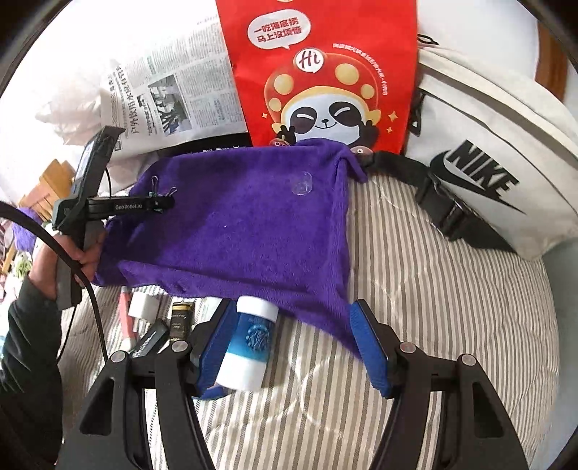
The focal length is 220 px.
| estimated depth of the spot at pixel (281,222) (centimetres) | 25.2 |
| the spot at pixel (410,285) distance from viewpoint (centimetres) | 19.4 |
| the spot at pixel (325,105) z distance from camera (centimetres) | 23.7 |
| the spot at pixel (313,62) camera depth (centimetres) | 19.5 |
